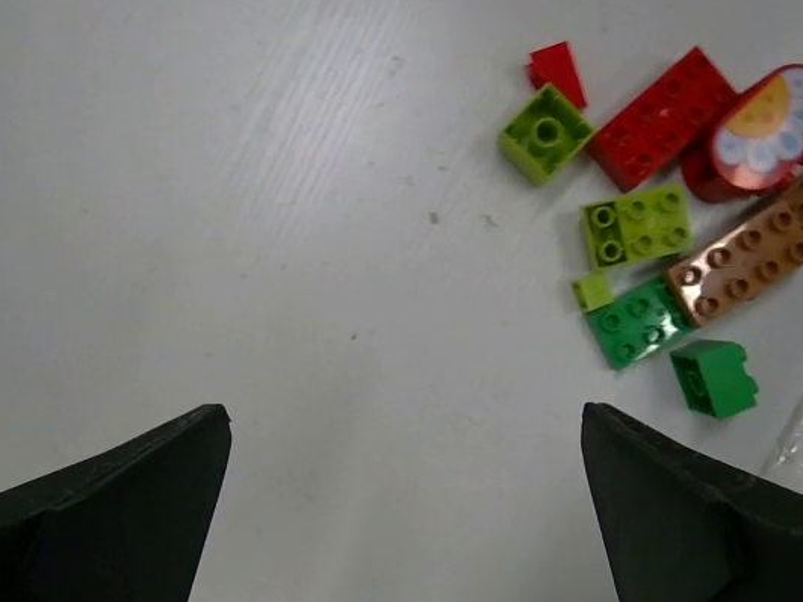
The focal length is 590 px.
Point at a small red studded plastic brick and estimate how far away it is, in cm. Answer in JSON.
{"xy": [690, 94], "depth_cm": 26.7}
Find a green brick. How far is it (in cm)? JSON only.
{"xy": [549, 132], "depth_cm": 27.2}
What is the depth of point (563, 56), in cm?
27.2
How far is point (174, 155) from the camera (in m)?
0.289
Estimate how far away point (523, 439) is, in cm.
29.7
